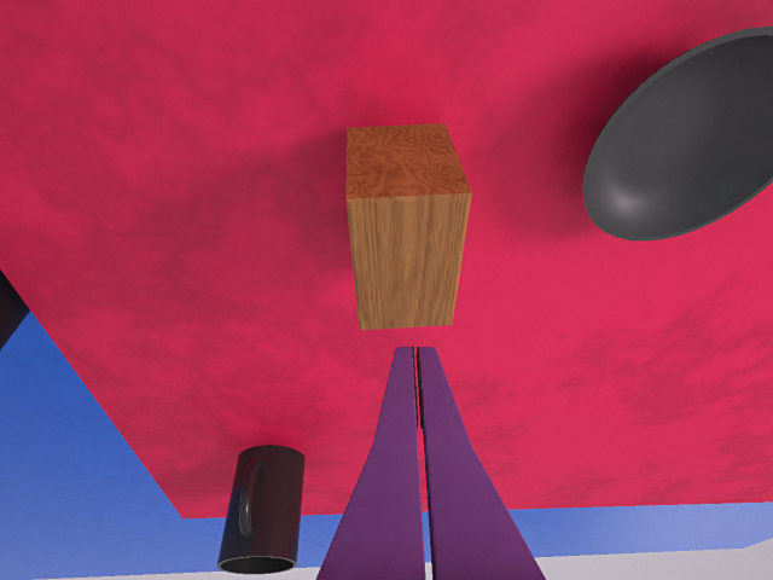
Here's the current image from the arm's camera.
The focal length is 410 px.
Would a 2 cm advance of the TCP along its approach vector fall short of the block at 405,224? (yes/no) yes
If the gripper were to line up with the mug at 267,511, would it shift left or right? left
Which lies nearer to the arm's fingertips, the spot at pixel 330,67 or the bowl at 686,141? the spot at pixel 330,67
How far forward along the approach axis does the mug at 267,511 sit relative to the gripper's fingertips? (in cm) No need to be exact. 5 cm
I need to center on the spot at pixel 158,268. Shift left or right? left
